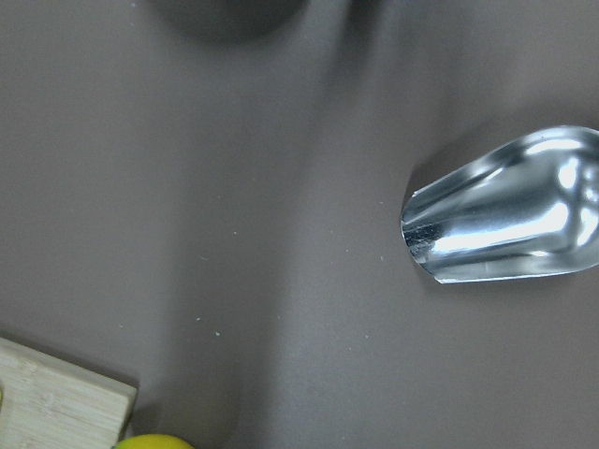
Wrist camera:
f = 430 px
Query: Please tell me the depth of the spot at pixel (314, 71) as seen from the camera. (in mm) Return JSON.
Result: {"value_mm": 317}
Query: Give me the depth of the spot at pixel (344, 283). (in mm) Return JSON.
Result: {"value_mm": 332}
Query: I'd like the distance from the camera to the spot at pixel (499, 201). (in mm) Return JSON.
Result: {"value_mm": 297}
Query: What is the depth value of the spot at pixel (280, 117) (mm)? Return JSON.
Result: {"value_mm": 322}
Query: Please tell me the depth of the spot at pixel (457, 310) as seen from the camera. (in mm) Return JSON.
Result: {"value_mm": 328}
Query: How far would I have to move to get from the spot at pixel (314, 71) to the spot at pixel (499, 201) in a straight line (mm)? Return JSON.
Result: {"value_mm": 160}
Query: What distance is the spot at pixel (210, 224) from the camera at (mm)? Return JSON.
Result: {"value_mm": 335}
